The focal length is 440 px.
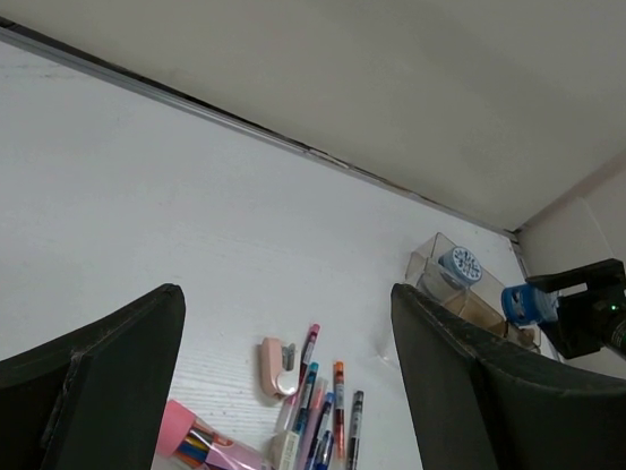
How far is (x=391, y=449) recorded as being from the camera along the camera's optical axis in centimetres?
51.9

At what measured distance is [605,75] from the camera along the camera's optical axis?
705 mm

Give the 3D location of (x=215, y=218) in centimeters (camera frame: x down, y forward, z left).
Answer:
(-2.2, 56.6, 12.5)

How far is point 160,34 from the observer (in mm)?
590

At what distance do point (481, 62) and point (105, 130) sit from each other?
540mm

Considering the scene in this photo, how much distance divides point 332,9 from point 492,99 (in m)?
0.310

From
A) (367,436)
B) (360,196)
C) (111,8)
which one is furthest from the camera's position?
(360,196)

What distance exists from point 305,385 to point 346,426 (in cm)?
6.9

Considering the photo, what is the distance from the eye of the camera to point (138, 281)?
0.464m

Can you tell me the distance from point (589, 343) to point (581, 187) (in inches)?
17.75

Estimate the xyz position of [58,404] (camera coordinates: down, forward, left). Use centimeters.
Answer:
(2.8, 7.1, 4.2)

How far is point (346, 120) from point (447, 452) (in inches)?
26.90

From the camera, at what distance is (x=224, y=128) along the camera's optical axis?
66.9 centimetres

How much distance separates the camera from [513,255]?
934 mm

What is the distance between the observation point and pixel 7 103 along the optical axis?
49.6 cm

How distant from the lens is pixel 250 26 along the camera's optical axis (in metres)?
0.592

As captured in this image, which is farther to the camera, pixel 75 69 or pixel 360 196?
pixel 360 196

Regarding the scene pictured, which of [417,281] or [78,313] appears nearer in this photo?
[78,313]

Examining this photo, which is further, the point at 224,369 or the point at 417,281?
the point at 417,281

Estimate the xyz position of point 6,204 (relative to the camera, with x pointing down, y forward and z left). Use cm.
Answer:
(-3.1, 43.3, 30.8)

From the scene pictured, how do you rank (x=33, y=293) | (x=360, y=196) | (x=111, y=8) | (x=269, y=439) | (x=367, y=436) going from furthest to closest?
(x=360, y=196)
(x=111, y=8)
(x=367, y=436)
(x=269, y=439)
(x=33, y=293)

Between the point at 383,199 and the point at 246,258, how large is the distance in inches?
12.74

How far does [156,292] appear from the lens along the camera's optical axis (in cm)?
13.1
